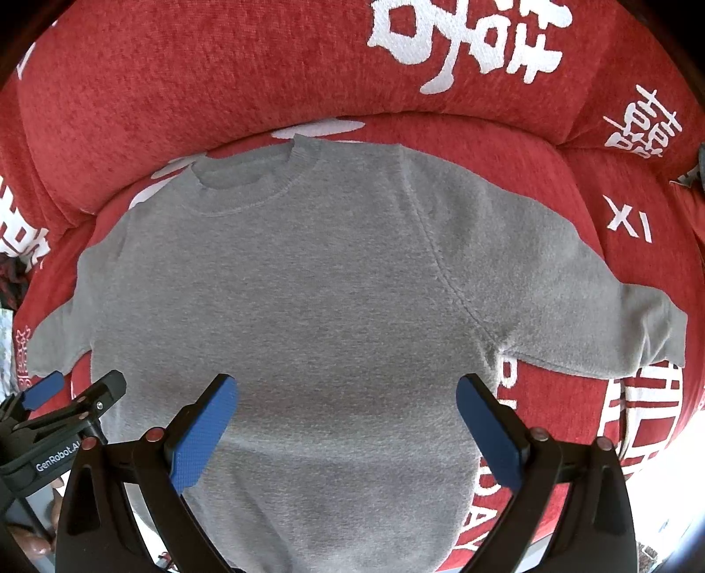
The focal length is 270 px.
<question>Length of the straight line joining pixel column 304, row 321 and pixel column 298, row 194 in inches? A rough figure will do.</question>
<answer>5in</answer>
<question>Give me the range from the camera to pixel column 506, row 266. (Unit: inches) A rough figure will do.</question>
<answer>8in</answer>
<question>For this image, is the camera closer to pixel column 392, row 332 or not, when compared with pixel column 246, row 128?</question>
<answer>yes</answer>
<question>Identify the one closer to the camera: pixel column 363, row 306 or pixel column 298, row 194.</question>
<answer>pixel column 363, row 306</answer>
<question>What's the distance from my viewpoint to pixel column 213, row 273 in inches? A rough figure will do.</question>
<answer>9in</answer>
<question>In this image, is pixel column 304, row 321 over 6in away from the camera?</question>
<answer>yes</answer>
